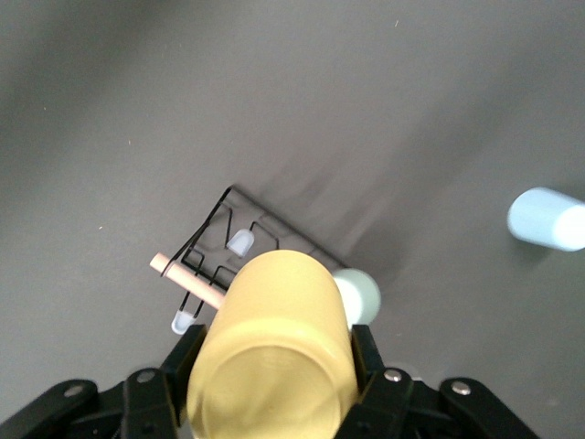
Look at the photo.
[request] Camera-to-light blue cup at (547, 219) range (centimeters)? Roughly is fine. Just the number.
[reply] 44
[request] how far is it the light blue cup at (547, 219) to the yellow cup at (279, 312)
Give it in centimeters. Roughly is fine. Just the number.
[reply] 45
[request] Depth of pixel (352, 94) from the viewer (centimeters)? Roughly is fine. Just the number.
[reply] 47
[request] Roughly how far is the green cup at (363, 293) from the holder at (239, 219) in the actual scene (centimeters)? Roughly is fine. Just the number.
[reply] 21
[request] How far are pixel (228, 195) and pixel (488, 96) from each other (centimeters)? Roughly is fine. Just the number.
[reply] 38
